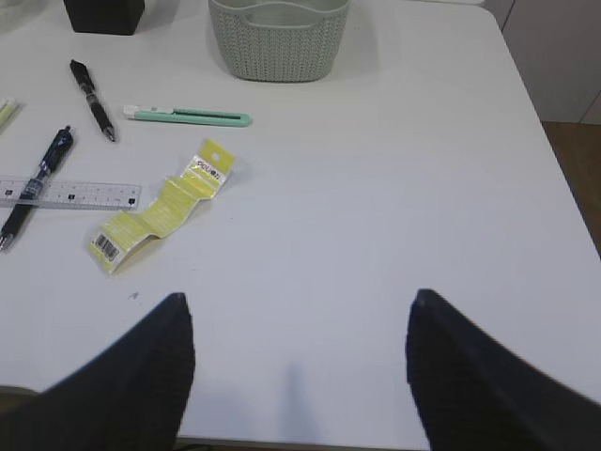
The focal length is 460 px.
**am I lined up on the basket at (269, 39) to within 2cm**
No

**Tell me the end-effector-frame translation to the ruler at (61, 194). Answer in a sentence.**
You'd move 20.4cm left, 8.6cm down and 28.5cm forward.

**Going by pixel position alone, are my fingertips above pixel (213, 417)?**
Yes.

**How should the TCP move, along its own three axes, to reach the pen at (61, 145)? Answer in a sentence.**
It's 22.0cm left, 5.6cm down and 33.6cm forward.

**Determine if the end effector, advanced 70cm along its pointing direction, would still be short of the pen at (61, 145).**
No

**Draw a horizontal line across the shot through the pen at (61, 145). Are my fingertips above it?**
No.

